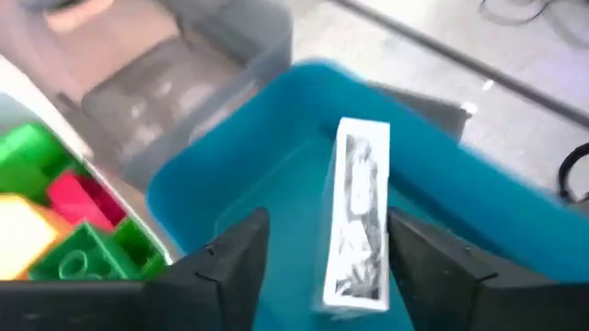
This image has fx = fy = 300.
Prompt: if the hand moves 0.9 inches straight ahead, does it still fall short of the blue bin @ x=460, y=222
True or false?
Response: True.

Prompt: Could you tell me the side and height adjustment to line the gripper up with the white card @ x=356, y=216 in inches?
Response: right by 0.4 / up by 0.3

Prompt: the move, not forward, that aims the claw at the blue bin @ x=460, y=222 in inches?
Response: right by 3.2 / down by 1.2

